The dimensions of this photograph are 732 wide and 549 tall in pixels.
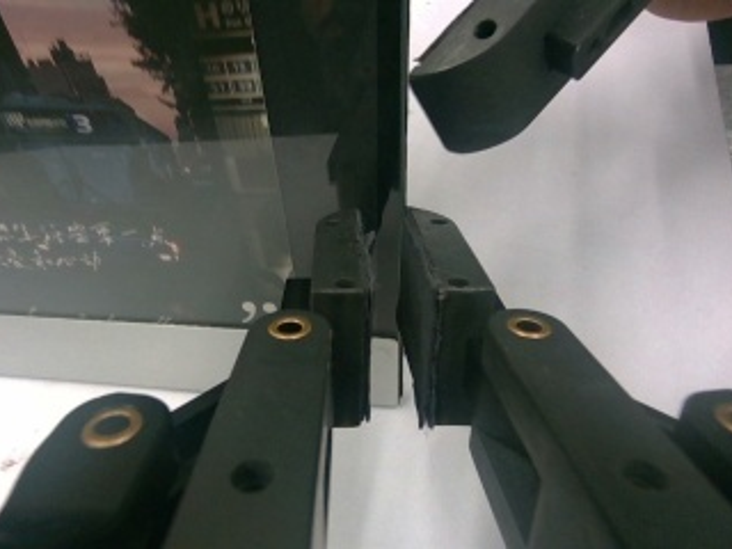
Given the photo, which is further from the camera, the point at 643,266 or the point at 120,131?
the point at 643,266

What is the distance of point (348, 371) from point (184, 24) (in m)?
0.070

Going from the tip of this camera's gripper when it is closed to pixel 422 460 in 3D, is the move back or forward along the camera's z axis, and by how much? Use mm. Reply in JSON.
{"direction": "forward", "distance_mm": 21}

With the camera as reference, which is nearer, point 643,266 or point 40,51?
point 40,51

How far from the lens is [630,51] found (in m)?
0.239

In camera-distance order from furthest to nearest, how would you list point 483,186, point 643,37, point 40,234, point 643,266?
point 643,37, point 483,186, point 643,266, point 40,234

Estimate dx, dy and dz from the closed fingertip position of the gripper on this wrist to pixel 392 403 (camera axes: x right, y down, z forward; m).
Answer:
(0.001, 0.030, 0.028)

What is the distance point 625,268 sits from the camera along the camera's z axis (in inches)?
6.53

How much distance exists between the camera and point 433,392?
86 mm

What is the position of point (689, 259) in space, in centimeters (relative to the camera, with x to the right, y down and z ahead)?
(10.7, -0.5, 16.6)

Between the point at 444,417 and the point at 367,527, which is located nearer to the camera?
the point at 444,417

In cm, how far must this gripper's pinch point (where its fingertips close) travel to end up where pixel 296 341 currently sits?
4.5

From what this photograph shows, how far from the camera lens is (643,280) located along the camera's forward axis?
163 mm

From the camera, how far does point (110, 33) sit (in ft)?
0.296

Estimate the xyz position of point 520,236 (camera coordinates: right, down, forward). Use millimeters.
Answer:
(54, -13, 176)

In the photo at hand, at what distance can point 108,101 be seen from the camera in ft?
0.321

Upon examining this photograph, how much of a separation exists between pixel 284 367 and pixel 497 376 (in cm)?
3.1

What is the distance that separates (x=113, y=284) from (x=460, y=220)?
0.383ft

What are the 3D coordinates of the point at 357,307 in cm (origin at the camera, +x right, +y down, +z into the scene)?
(-0.1, 0.5, 8.0)

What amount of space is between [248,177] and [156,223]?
0.095ft

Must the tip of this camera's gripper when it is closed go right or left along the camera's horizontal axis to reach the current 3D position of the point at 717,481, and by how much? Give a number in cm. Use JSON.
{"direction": "right", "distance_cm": 3.3}

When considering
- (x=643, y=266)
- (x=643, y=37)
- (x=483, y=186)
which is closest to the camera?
(x=643, y=266)

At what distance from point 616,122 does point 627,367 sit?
0.114m

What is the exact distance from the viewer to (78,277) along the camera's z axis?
128mm

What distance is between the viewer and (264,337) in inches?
2.83

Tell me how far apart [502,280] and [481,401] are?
0.088m

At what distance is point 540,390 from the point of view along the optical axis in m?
0.063
